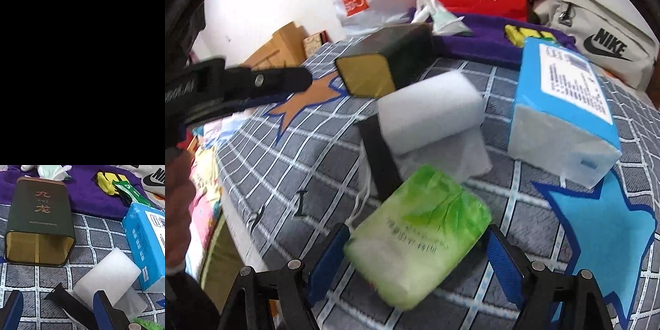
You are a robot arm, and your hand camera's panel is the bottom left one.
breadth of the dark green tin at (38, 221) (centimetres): 7.6
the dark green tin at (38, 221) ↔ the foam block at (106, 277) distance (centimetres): 10.0
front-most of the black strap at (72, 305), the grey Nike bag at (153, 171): black strap
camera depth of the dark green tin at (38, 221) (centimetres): 18.8
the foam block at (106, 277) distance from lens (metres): 0.193
